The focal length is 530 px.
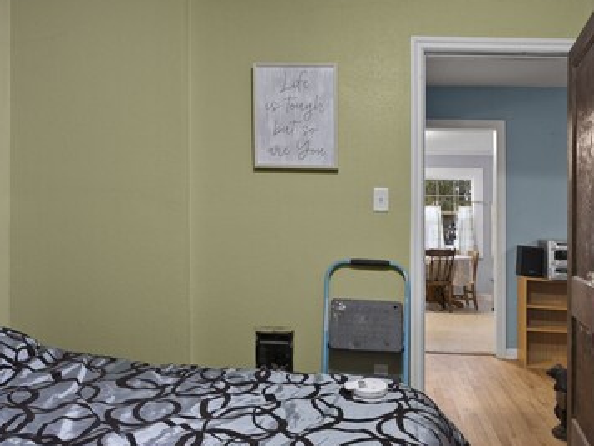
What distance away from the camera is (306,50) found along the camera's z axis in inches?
104

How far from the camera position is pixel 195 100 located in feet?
8.79

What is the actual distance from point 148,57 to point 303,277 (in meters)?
1.27

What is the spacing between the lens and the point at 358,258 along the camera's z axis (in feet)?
8.40

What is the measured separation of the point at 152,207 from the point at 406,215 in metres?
1.22

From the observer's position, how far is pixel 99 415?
1.28 meters

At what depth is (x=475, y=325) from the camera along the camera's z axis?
593 cm

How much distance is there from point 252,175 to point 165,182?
16.1 inches

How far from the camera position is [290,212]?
2631mm

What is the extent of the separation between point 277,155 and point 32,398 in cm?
160

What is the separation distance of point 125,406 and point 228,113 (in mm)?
1654

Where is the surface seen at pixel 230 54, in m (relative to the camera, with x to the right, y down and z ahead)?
(-0.32, -0.81, 2.67)

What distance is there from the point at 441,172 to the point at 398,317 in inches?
246

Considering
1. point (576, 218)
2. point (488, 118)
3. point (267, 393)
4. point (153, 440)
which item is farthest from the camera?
point (488, 118)

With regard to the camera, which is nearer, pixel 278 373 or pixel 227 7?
pixel 278 373

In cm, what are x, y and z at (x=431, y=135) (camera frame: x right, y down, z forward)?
(178, -113, 699)

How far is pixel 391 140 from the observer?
2594 millimetres

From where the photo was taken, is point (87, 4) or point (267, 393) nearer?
point (267, 393)

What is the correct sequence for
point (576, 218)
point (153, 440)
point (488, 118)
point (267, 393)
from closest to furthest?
point (153, 440)
point (267, 393)
point (576, 218)
point (488, 118)

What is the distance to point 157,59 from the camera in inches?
103

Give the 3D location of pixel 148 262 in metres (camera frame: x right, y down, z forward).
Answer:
(-0.70, 0.19, 2.59)

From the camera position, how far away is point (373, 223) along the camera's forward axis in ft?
8.52

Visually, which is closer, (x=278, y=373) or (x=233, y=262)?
(x=278, y=373)
